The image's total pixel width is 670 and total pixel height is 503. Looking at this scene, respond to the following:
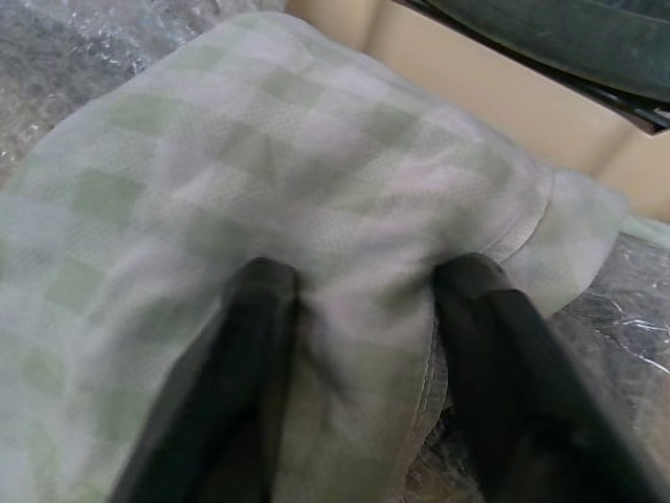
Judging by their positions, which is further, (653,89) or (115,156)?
(653,89)

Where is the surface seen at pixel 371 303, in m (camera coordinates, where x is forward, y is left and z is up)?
(0.088, -0.007, -0.012)

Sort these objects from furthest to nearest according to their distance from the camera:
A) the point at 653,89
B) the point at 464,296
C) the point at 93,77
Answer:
the point at 653,89
the point at 93,77
the point at 464,296

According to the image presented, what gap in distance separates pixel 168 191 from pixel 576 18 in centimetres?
35.7

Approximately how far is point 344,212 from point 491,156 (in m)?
0.036

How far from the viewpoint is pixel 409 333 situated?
0.087 meters

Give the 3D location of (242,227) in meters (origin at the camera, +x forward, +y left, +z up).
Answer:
(0.094, 0.020, 0.004)

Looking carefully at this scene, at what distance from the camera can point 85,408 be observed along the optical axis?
0.089m

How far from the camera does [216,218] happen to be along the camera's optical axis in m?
0.093

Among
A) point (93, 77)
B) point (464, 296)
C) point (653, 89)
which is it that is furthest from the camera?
point (653, 89)

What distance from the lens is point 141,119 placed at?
0.320ft

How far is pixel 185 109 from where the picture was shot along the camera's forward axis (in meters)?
0.097

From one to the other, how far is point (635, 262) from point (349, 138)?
0.082m

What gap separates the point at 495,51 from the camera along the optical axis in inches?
14.31

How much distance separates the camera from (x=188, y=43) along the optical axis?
0.362 ft

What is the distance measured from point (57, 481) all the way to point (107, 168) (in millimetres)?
68

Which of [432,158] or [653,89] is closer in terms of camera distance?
[432,158]

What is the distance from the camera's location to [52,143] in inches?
3.99

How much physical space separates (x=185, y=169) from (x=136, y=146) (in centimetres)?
1.3

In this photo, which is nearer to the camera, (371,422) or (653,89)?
(371,422)

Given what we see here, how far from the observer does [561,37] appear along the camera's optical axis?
330 mm

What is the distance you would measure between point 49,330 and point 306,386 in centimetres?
5.9

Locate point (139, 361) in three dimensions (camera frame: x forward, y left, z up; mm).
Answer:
(88, 41, -24)
